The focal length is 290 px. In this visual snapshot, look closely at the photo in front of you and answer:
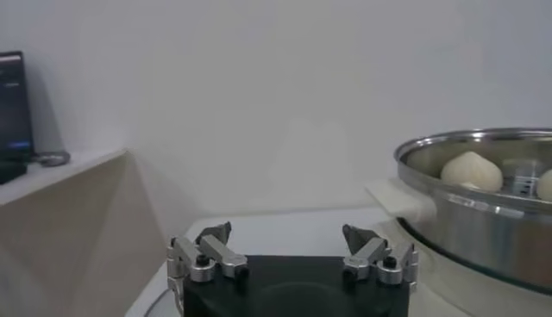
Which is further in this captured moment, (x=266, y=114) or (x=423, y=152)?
(x=266, y=114)

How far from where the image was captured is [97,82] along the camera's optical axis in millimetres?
675

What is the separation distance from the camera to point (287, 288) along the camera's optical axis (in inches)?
5.44

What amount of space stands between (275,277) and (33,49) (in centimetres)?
84.0

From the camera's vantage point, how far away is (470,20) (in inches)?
21.85

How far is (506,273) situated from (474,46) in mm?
517

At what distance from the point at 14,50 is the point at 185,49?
41.9cm

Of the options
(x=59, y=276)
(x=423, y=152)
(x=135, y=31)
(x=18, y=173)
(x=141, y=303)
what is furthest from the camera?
(x=59, y=276)

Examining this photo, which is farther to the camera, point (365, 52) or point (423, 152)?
point (365, 52)

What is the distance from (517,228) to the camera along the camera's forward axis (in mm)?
214

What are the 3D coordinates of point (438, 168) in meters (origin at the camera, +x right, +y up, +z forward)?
(0.242, -0.008, 0.421)

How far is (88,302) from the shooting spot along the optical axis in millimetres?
854

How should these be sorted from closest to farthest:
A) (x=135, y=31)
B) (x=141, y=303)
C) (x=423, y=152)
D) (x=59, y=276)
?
(x=423, y=152) < (x=141, y=303) < (x=135, y=31) < (x=59, y=276)

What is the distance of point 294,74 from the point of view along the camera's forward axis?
62.3 centimetres

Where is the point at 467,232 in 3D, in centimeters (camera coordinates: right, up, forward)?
(16.5, -5.9, 24.3)

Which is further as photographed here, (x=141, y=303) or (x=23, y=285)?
(x=23, y=285)

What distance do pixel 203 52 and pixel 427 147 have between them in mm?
495

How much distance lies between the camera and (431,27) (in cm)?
56.5

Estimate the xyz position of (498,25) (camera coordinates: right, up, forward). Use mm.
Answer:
(437, 270, 552)

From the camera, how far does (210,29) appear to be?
0.62 m

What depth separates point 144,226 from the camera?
765 mm

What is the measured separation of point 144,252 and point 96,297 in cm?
24.0

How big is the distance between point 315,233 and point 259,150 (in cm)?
23.0
